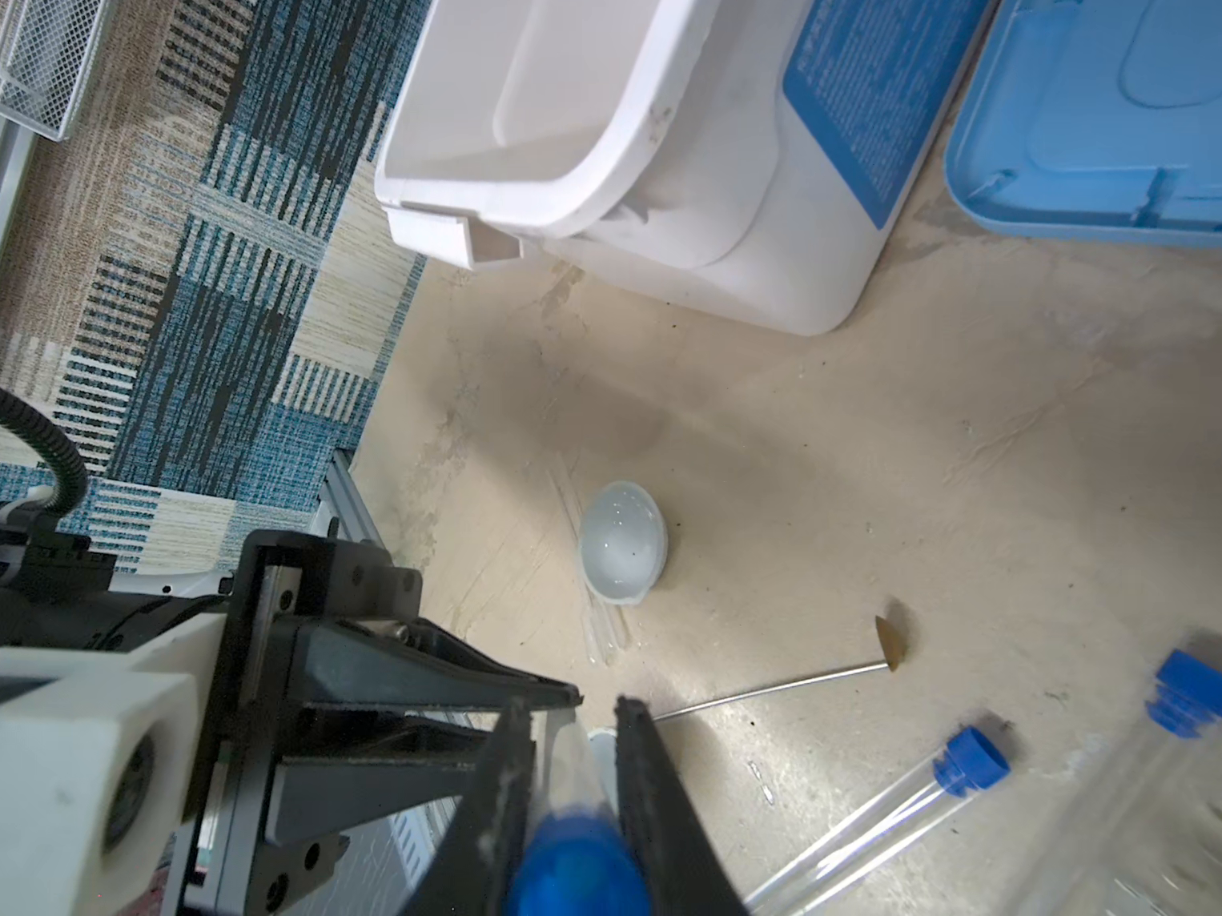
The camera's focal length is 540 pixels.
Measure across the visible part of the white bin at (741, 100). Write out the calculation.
Physical size ≈ 26.2 cm
Edges: (417, 48), (926, 149)
Size in the image = √((926 - 417)² + (149 - 48)²) = 519 px
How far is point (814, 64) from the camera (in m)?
0.181
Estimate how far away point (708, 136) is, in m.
0.160
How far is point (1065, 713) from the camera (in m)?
0.177
